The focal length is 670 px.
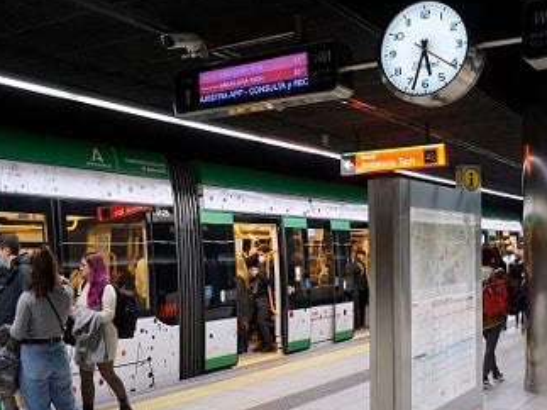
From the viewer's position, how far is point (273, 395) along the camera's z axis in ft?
21.5

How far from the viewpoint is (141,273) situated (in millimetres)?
6984

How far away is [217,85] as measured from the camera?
4933 mm

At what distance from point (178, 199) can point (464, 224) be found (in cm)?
419

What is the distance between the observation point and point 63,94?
662 cm

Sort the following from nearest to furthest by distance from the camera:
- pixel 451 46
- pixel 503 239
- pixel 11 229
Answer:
pixel 451 46, pixel 11 229, pixel 503 239

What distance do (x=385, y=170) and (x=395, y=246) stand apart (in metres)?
6.22

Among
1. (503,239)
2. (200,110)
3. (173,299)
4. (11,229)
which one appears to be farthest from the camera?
(503,239)

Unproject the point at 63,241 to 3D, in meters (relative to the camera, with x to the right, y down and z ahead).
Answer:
(-1.92, 0.34, 6.26)

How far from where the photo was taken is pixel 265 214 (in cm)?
906

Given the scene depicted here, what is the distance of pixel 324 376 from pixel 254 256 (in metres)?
3.09

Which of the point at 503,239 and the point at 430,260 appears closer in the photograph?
the point at 430,260

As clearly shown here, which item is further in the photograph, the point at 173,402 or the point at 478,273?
the point at 173,402

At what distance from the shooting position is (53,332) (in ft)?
13.7

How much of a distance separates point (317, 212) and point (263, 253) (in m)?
1.08

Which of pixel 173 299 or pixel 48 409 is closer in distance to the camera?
pixel 48 409

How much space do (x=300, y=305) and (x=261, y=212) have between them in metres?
1.58

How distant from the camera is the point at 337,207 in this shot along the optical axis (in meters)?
10.8

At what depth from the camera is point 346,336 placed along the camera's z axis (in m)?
10.6

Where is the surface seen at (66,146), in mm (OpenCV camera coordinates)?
(-1934, -544, 6447)

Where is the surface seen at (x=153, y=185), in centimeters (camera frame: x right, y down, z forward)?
(-128, -20, 726)

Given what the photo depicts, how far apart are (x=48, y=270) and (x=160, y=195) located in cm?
315

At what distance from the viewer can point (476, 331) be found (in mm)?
4166
